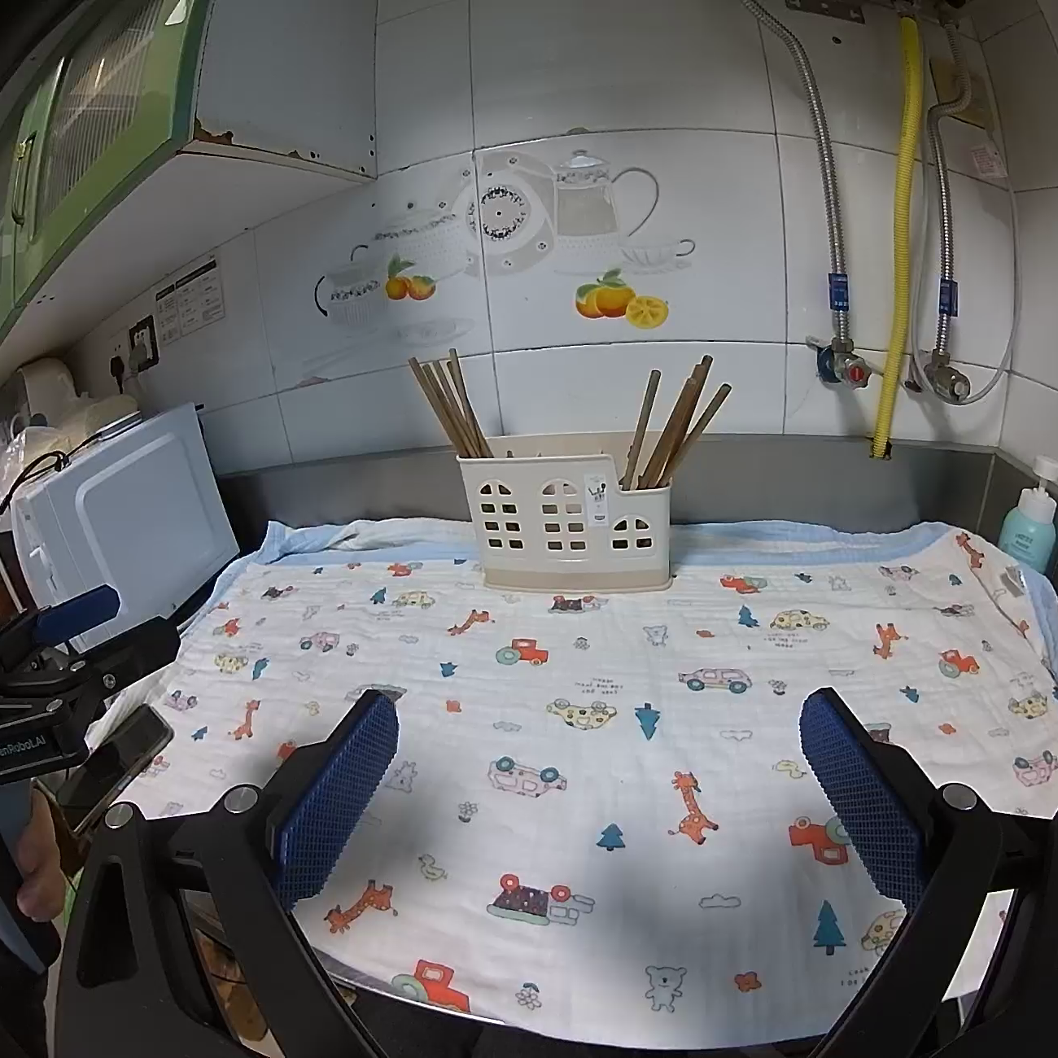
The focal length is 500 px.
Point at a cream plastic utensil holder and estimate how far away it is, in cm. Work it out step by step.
Position in the image: (553, 519)
Edge pixels: (470, 513), (668, 513)
Apparent size = 668 - 470 = 198 px
Physical size ~ 18.8 cm
Distance = focal length * physical size / apparent size = 500 * 18.8 / 198 = 47.5 cm
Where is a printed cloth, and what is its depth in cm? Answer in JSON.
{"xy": [598, 842], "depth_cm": 26.2}
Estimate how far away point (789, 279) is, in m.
0.456
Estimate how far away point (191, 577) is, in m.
0.521
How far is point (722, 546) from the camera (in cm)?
55.0
